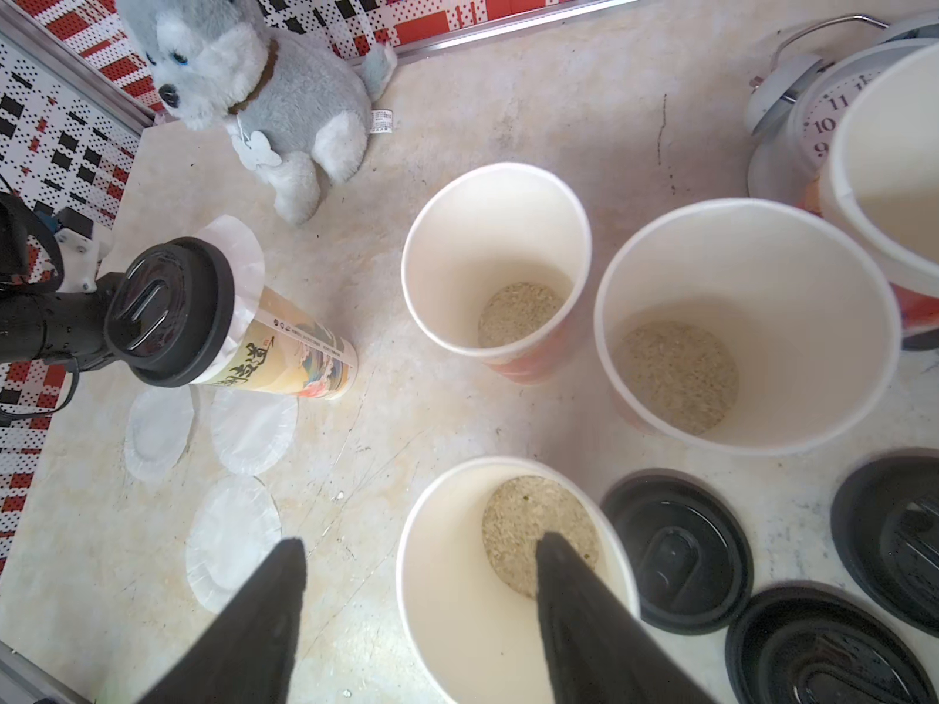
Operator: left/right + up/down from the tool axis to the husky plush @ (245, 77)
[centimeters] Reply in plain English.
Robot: The move is 15.1cm to the left and 13.0cm up.
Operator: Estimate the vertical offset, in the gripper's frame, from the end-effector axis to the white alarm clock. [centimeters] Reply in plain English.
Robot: Looks like 10.7cm up.
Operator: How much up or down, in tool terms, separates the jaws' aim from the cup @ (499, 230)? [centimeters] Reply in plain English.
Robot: You need 4.1cm up.
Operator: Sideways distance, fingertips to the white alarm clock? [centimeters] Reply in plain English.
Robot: 25.0cm to the right, approximately.
